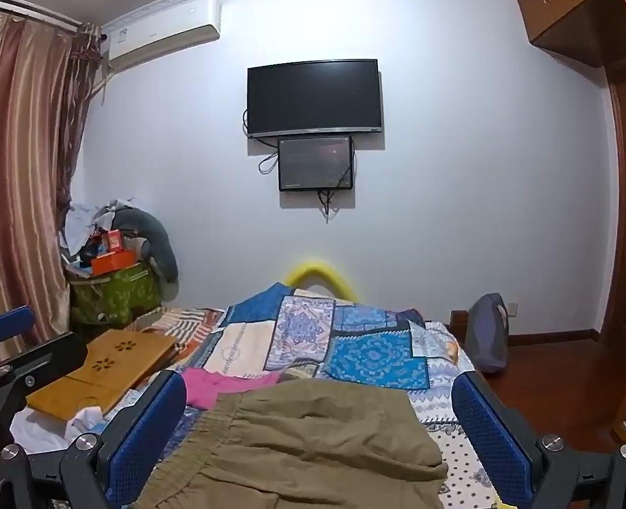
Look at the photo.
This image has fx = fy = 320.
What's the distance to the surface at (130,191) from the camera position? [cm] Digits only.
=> 188.6
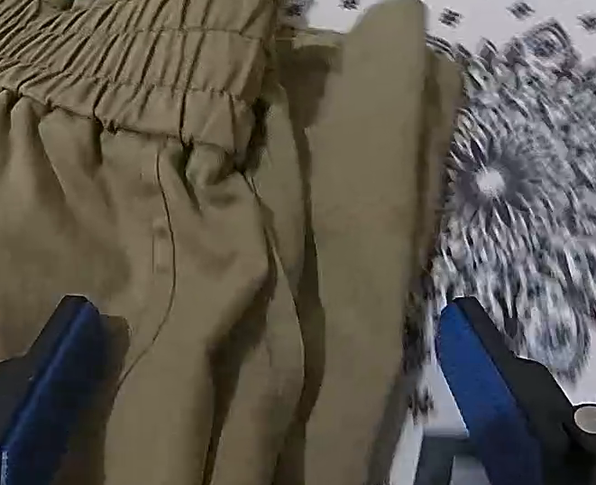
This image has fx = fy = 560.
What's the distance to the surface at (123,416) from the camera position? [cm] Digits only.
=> 10.6
